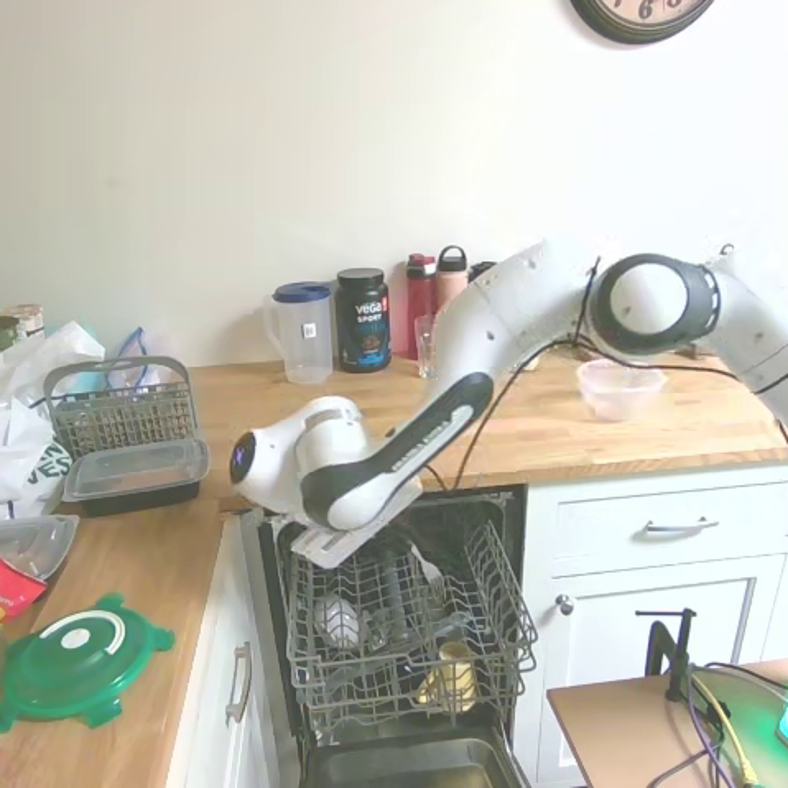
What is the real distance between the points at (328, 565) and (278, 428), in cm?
26.5
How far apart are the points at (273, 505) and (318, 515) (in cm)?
11.9
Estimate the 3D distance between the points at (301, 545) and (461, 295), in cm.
44.2
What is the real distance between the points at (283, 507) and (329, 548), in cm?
14.6
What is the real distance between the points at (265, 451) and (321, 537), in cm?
19.6
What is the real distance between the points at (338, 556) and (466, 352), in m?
0.418
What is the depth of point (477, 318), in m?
0.691
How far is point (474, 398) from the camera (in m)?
0.692
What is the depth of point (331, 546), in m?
0.946
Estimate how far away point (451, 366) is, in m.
0.697
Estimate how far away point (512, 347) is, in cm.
69.4
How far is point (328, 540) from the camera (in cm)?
93.9
